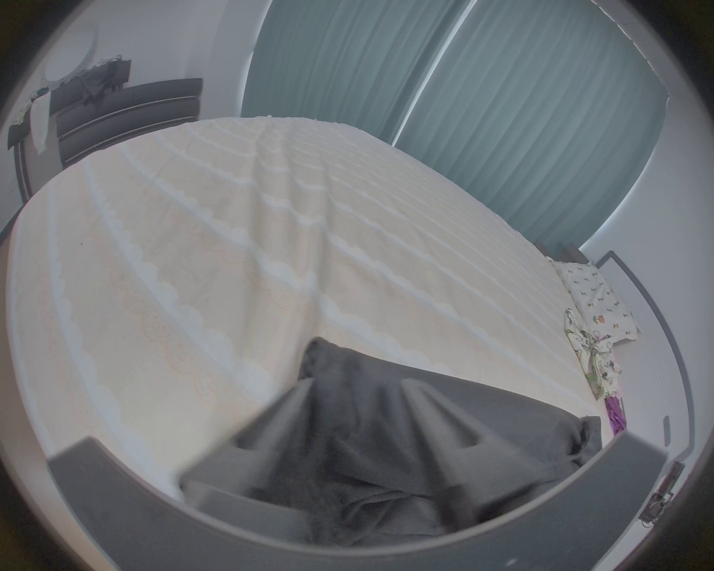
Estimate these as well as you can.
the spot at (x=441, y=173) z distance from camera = 123 cm
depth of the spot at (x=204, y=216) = 15 cm
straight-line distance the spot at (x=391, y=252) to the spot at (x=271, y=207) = 15 cm
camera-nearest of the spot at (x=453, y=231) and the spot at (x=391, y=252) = the spot at (x=391, y=252)
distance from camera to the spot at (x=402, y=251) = 24 cm
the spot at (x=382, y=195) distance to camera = 34 cm
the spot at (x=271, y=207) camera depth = 20 cm
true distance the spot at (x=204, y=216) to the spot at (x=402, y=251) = 23 cm
